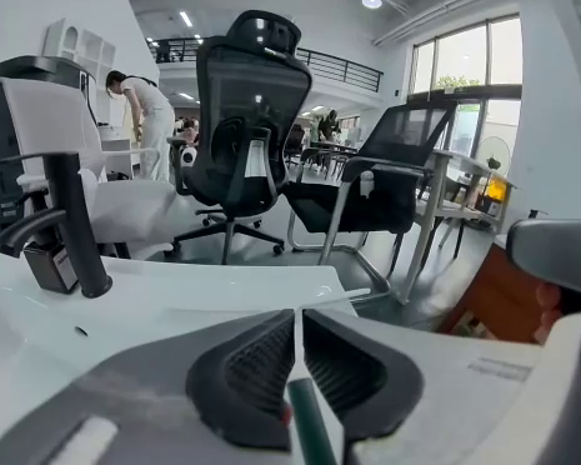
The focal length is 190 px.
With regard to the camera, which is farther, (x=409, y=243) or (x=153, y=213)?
(x=409, y=243)

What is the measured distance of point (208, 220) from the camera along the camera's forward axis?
1288 mm

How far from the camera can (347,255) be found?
1.206m

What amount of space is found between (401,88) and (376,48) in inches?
60.86

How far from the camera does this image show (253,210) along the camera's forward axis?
2.773 ft

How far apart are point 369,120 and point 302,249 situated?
5.444 meters

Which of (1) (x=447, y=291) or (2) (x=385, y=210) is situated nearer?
(2) (x=385, y=210)

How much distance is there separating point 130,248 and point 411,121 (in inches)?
53.71

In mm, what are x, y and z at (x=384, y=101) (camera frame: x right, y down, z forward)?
(2634, -3603, 4204)

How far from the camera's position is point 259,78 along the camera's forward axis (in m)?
0.571

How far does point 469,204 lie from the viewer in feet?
3.645

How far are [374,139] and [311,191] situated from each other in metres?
0.462

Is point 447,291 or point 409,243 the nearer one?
point 447,291

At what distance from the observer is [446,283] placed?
103.7 centimetres

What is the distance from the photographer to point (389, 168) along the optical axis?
509 millimetres

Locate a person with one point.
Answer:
[146, 119]

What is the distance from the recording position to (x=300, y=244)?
49.21 inches

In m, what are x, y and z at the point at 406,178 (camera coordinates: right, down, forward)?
(0.453, -0.205, 0.644)
